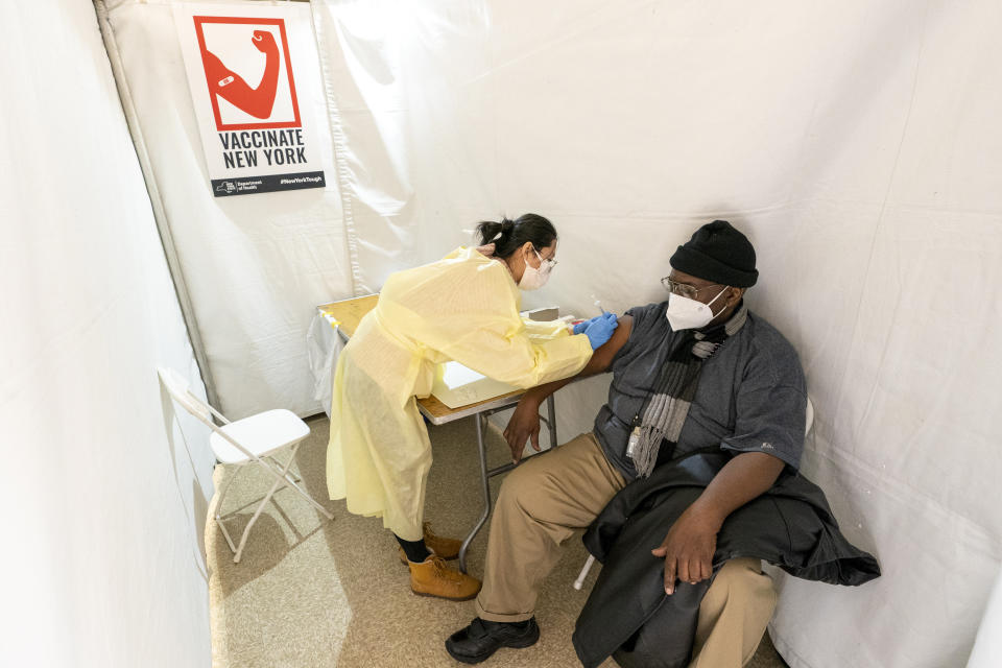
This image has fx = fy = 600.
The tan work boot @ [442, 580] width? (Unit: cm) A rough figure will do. 11 cm
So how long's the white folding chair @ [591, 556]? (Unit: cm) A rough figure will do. 83 cm
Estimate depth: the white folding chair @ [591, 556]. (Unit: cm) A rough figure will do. 171 cm
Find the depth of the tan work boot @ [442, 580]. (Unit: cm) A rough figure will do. 190 cm
